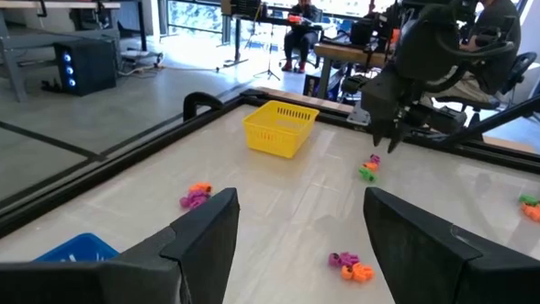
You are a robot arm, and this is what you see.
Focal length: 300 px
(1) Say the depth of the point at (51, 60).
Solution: Maybe 286 cm.
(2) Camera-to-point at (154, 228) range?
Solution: It's roughly 38 cm from the lens.
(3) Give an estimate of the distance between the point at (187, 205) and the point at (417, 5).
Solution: About 39 cm, straight-line.
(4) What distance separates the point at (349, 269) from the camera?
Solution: Depth: 34 cm.
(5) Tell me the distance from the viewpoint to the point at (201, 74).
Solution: Maybe 385 cm.
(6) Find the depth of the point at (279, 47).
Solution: It's roughly 379 cm from the lens.
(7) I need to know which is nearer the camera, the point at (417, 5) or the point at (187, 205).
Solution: the point at (417, 5)
